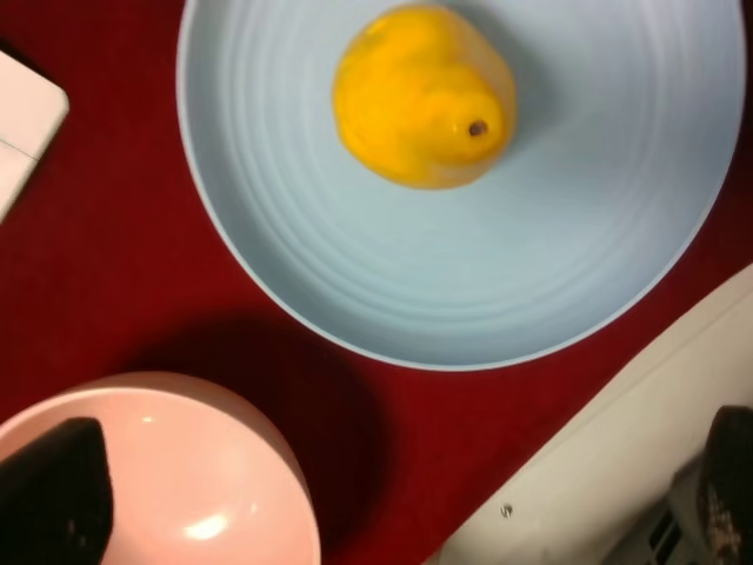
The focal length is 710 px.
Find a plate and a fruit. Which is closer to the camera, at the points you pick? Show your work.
Plate: at (495, 271), depth ≈ 32.7 cm
Fruit: at (425, 91), depth ≈ 24.3 cm
Compare the depths: 24.3 < 32.7
Closer: fruit
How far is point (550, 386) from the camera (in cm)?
35.2
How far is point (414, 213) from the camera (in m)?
0.322
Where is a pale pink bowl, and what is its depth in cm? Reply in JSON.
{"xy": [210, 487], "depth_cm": 35.6}
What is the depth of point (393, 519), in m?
0.372
